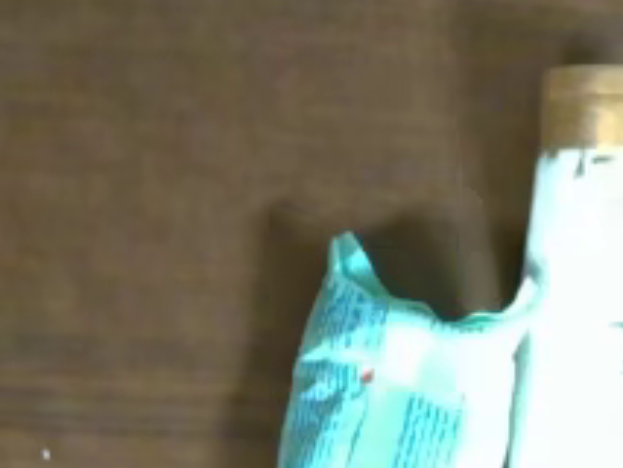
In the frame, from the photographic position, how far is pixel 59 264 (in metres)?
0.34

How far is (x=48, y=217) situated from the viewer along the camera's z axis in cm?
33.7

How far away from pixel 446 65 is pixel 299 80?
54 millimetres

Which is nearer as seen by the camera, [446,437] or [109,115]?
[446,437]

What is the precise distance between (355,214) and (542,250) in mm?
68

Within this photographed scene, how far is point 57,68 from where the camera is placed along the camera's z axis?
0.34 meters

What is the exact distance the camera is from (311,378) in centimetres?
31.9

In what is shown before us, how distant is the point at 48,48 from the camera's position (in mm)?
340

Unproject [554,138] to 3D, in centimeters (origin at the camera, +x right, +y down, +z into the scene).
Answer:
(8.0, -3.2, 32.1)

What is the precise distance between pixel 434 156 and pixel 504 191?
2.9 centimetres

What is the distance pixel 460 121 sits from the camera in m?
0.35

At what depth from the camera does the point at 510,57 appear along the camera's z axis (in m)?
0.35

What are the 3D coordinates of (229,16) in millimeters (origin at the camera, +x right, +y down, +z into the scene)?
(-31, -80, 346)

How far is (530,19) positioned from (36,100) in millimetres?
184

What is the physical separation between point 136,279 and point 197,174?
4.4cm

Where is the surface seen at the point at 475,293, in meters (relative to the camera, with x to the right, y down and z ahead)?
(0.059, 0.022, 0.348)

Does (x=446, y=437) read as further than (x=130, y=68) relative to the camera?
No

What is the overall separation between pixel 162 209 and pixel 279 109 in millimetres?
56

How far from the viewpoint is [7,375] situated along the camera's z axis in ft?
1.09

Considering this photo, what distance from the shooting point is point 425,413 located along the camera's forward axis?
12.32 inches

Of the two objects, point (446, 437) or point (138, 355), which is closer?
point (446, 437)
